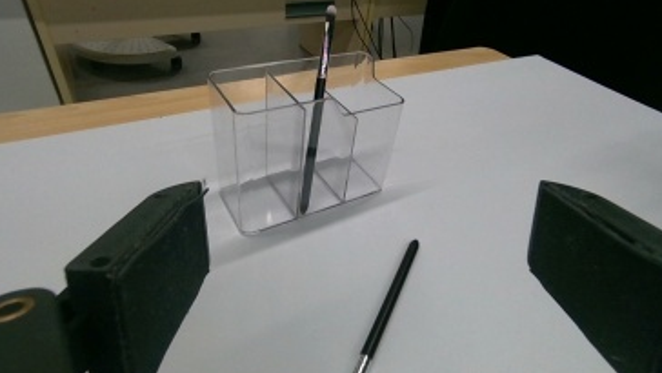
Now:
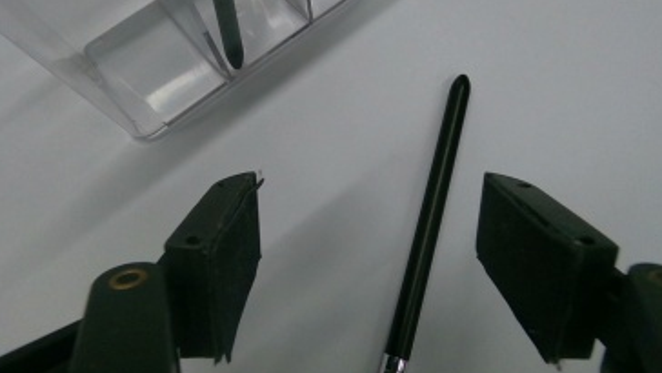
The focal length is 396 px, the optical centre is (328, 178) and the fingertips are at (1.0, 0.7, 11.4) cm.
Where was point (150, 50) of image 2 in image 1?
[257, 196]
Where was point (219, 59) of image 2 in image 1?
[297, 205]
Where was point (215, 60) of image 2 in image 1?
[295, 205]
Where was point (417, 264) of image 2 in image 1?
[383, 315]
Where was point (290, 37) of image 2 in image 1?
[330, 207]
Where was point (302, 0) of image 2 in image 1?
[341, 193]
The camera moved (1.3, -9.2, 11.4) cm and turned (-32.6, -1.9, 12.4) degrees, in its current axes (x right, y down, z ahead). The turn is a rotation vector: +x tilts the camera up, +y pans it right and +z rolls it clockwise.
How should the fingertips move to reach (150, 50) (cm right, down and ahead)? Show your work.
Match in image 1: (257, 196)
Lens distortion: small
Corrected for the turn = (257, 196) rotated by (32.6, 1.9, -12.4) degrees = (241, -31)
Parallax in x = 241 − 150 = 91 px
Pixels from centre = 241 − 328 = -87 px
Depth = (focal length × move right − pixels from centre × move ahead) / parallax = (396 × 1.3 − (-87) × 11.4) / 91 = (514.8 − (-991.8)) / 91 = 1506.6 / 91 = 16.6 cm
Right of the camera = (x − centre x) × depth / focal length = (150 − 328) × 16.6 / 396 = -7.5 cm
Down from the camera = (y − centre y) × depth / focal length = (50 − 178) × 16.6 / 396 = -5.4 cm
From the fingertips = (right, down, depth) − fingertips = (-7.5, -5.4, 16.6) − (1.0, 0.7, 11.4) = (-8.5, -6.1, 5.2) cm
Would the fingertips close on that exact spot? no
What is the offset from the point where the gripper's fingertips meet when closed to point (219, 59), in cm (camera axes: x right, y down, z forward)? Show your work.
Match in image 1: (297, 205)
Lens distortion: small
Corrected for the turn = (297, 205) rotated by (32.6, 1.9, -12.4) degrees = (288, -31)
Parallax in y = -31 − 59 = -90 px
Pixels from centre = -31 − 178 = -209 px
Depth = (focal length × move down − pixels from centre × move ahead) / parallax = (396 × (-9.2) − (-209) × 11.4) / (-90) = (-3643.2 − (-2382.6)) / (-90) = -1260.6 / (-90) = 14.0 cm
Right of the camera = (x − centre x) × depth / focal length = (219 − 328) × 14.0 / 396 = -3.9 cm
Down from the camera = (y − centre y) × depth / focal length = (59 − 178) × 14.0 / 396 = -4.2 cm
From the fingertips = (right, down, depth) − fingertips = (-3.9, -4.2, 14.0) − (1.0, 0.7, 11.4) = (-4.9, -4.9, 2.6) cm
Would the fingertips close on that exact spot? no
